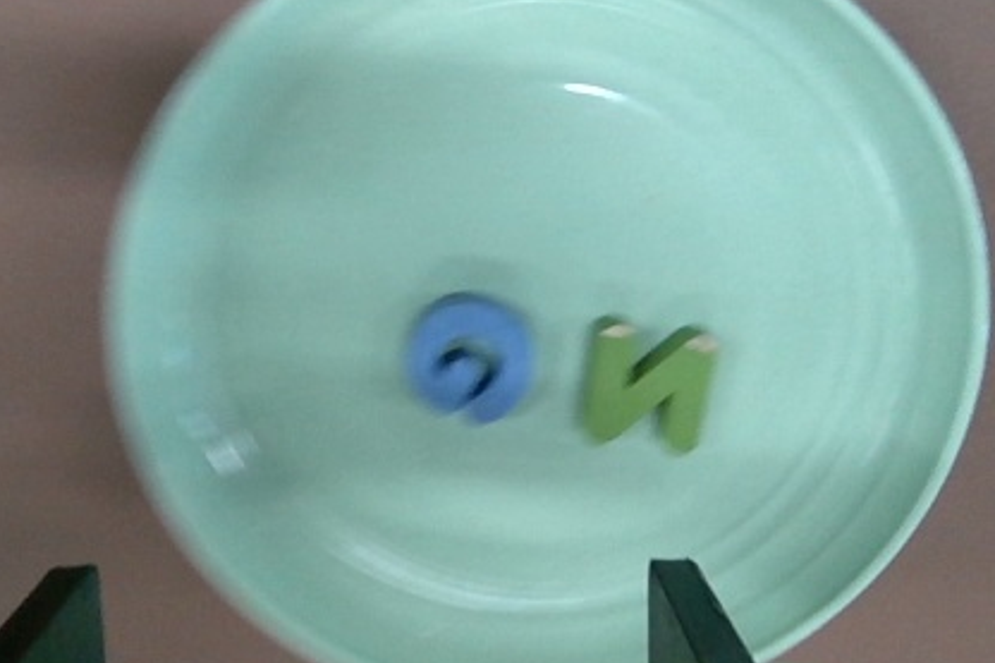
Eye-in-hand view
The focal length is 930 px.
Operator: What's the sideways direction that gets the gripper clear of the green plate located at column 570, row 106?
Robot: left
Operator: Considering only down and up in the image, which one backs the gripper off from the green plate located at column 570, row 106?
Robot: down
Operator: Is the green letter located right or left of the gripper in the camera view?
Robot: right
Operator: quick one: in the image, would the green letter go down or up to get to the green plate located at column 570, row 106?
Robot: up
